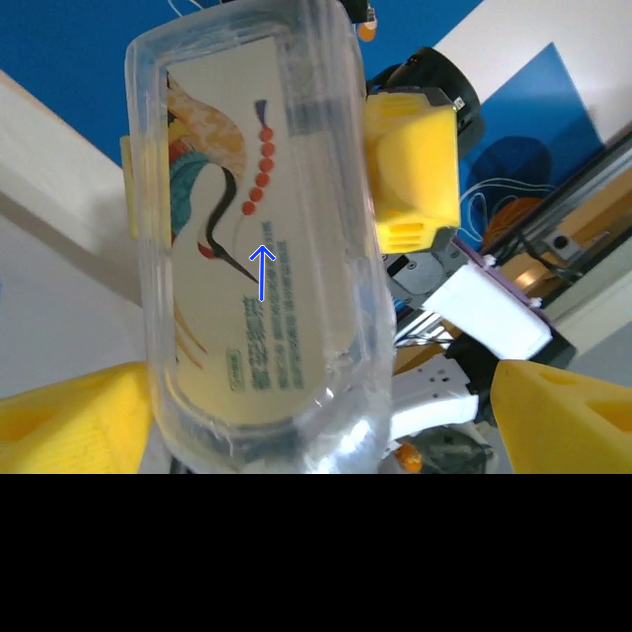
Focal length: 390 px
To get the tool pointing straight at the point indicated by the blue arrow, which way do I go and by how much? left: 13 millimetres and up: 34 millimetres
